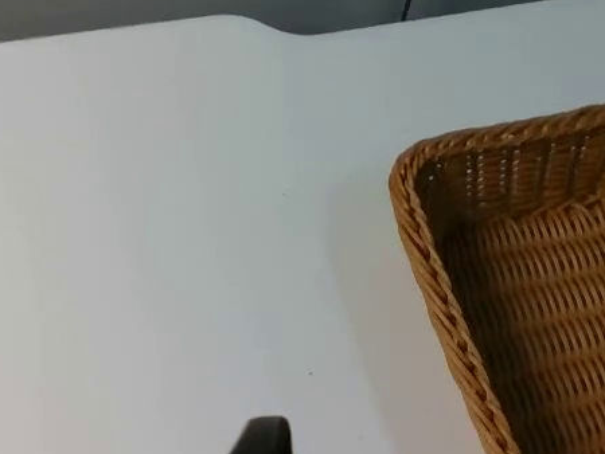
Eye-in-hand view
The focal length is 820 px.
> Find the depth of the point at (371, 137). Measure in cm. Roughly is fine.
53 cm
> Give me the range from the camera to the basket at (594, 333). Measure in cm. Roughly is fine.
46 cm
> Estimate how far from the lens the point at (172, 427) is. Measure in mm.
423 mm
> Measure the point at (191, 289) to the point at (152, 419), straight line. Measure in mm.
76 mm
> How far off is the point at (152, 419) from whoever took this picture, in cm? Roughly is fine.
42 cm
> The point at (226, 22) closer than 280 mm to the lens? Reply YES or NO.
NO
